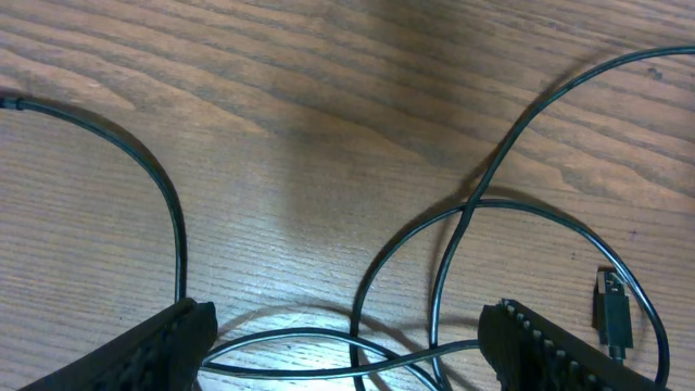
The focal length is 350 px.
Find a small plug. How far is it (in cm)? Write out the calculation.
Pixel: (611, 303)
Endpoints: (597, 318), (629, 314)
Apparent size = sqrt((629 - 597)^2 + (318 - 314)^2) = 32 px
Actual size ≈ 1.7 cm
Depth = focal length * actual size / apparent size = 350 * 1.7 / 32 = 18.6 cm
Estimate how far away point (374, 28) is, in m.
0.196
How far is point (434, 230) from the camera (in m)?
0.195
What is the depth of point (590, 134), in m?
0.200
